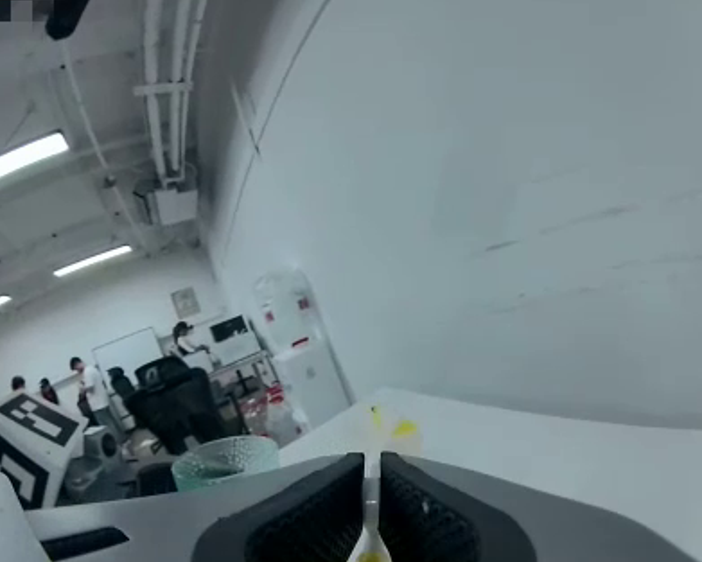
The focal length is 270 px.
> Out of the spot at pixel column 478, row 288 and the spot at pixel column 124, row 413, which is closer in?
the spot at pixel column 478, row 288
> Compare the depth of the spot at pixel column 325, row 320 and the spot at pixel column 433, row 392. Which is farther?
the spot at pixel column 325, row 320
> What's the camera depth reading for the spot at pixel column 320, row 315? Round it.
1.5m
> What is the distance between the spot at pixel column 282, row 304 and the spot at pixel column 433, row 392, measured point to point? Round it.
0.9m
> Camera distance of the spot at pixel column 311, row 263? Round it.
1.4m
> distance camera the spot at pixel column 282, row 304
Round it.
1.5m
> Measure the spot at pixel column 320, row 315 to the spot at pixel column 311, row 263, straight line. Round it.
0.3m
